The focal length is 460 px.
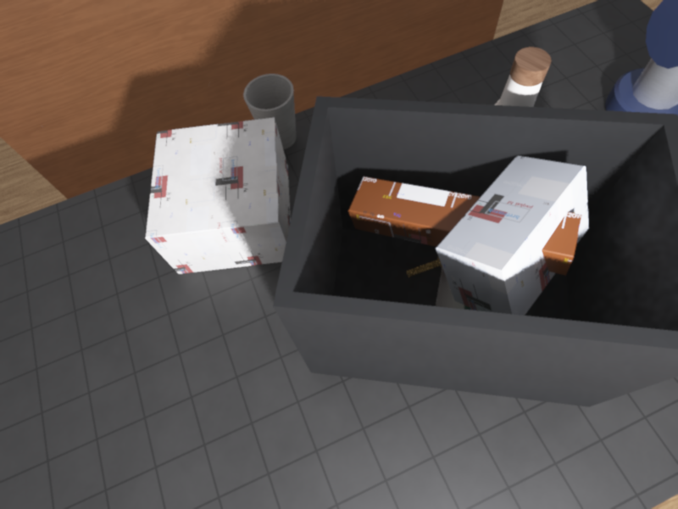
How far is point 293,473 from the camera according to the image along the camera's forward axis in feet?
1.551

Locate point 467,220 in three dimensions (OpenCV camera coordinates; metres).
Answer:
(0.110, -0.029, 0.391)

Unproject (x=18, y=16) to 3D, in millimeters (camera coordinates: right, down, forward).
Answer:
(-496, -368, 705)

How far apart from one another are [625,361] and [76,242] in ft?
2.096

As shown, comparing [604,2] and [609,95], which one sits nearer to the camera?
[609,95]

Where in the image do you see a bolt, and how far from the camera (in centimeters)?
(425, 267), 55.2 centimeters

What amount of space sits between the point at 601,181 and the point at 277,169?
34.1cm

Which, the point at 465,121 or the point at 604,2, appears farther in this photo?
the point at 604,2

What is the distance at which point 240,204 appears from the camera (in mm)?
510

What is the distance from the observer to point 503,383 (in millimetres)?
436

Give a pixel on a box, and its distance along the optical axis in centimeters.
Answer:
[512, 235], 35.9 centimeters

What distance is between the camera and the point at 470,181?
1.542ft

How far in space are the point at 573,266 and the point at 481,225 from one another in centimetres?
21.5

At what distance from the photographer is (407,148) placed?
0.436 m

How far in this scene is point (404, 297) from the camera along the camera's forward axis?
1.797 feet

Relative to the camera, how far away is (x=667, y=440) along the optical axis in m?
0.463

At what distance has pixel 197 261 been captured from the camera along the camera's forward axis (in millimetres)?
560

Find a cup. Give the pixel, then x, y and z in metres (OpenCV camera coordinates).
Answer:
[272, 97], at (-0.093, -0.220, 0.638)

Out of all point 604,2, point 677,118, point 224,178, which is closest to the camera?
point 677,118

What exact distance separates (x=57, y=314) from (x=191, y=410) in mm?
222
